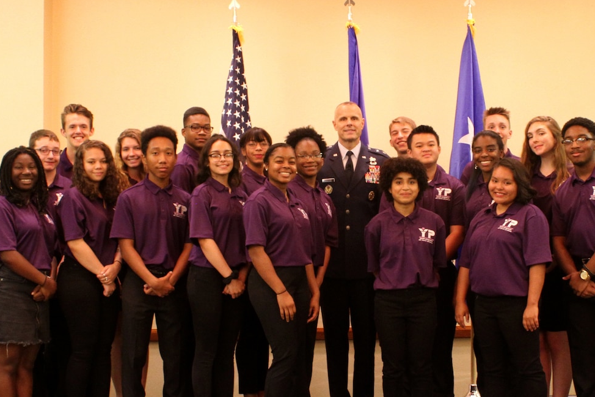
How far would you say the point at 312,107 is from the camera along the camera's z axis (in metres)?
6.78

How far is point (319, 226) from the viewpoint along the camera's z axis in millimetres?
4577

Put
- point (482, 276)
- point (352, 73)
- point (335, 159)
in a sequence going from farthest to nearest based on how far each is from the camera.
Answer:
point (352, 73) → point (335, 159) → point (482, 276)

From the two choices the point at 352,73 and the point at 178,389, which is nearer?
the point at 178,389

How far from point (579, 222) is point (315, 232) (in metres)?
1.33

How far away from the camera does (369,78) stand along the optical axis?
6.79 metres

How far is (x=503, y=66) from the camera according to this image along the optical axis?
22.1 feet

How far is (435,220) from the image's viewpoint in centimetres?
435

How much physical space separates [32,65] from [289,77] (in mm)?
1915

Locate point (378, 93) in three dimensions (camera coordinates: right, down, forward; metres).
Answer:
(0.64, -0.82, 6.77)

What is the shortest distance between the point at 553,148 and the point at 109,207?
2.35m

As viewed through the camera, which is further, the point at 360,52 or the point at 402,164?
the point at 360,52

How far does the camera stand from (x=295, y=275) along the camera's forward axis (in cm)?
435

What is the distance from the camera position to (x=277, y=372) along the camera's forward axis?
4.35 meters

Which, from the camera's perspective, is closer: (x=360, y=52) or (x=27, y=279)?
(x=27, y=279)

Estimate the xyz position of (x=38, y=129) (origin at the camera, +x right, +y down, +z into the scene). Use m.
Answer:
(-1.80, -0.48, 6.19)

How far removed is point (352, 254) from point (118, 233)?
49.4 inches

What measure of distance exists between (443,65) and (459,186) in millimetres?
2230

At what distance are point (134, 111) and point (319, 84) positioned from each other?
4.76 ft

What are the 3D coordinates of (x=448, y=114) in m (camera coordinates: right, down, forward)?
(1.18, -0.66, 6.76)

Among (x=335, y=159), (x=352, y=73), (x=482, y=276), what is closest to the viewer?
(x=482, y=276)

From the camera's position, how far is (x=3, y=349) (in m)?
4.37

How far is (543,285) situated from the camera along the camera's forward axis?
4.49m
